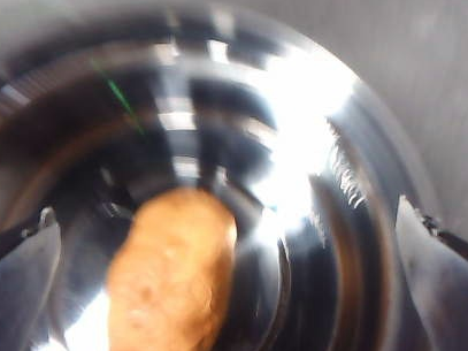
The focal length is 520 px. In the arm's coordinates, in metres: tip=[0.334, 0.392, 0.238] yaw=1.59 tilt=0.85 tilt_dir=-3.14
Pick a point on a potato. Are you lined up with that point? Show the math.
Potato: pixel (171, 287)
Where the gripper would land if lowered straight down: (224, 301)
Offset right in the picture ≈ -0.024 m
Offset up in the picture ≈ 0.004 m
Picture right, in the arm's axes = (cos(yaw), sin(yaw)) = (cos(1.59), sin(1.59)) = (-0.019, 1.000)
Picture up, in the arm's axes = (-sin(yaw), cos(yaw)) = (-1.000, -0.019)
Move = offset right × picture right + offset up × picture up = -0.024 × (-0.019, 1.000) + 0.004 × (-1.000, -0.019) = (-0.004, -0.024) m
Target = tip + move = (0.334, 0.392) + (-0.004, -0.024) = (0.330, 0.368) m
Length of the move = √((-0.004)² + (-0.024)²) = 0.024 m
Lined up (within 0.02 m)? 0.024 ≥ 0.02, so no
